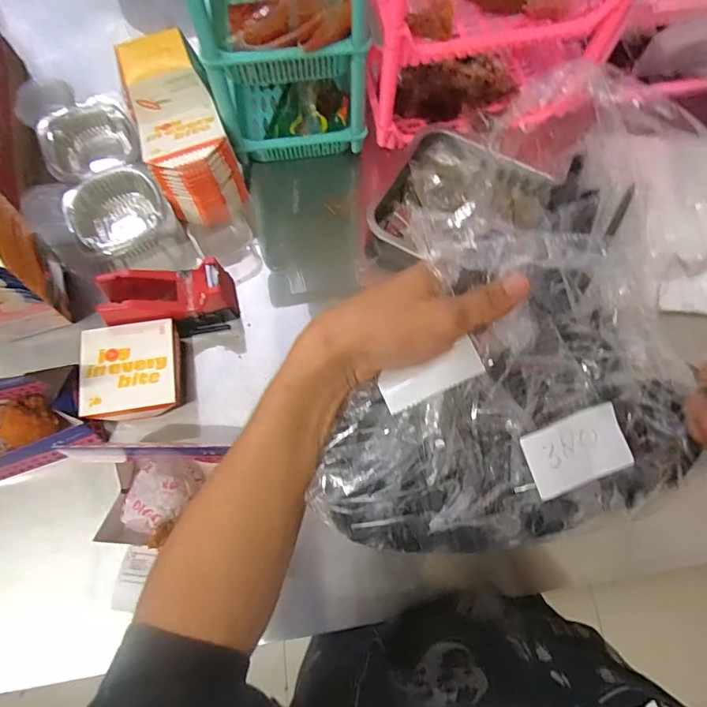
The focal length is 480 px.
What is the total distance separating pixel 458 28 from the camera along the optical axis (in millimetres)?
624

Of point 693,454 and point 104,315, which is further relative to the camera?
point 104,315

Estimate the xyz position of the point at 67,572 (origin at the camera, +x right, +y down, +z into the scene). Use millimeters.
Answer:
(-335, 256, 566)

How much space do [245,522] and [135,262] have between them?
55.0cm

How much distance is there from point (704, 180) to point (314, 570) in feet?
2.553

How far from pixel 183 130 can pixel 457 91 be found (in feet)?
1.286

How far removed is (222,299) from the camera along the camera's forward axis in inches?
23.57

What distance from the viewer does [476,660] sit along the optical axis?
37.6cm

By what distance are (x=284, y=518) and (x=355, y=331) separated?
0.116 m

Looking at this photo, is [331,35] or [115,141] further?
[115,141]

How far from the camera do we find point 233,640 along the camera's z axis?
0.269m

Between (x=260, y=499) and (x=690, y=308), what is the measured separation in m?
0.647

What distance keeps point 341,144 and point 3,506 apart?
2.078 feet

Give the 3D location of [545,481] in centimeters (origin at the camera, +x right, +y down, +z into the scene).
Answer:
(11.4, 7.6, 28.8)

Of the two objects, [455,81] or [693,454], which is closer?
[693,454]

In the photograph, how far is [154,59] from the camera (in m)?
0.648

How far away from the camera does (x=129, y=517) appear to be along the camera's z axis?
0.524 meters

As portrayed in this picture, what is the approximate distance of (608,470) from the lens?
0.292m

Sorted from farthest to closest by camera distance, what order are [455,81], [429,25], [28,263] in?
[455,81], [429,25], [28,263]

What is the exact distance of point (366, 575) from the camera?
69.8 centimetres

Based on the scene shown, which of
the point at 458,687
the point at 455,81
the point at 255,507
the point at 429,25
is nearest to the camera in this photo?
the point at 255,507

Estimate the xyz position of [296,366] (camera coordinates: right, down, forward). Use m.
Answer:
(-0.033, 0.007, 0.278)

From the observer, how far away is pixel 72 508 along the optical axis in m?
0.582
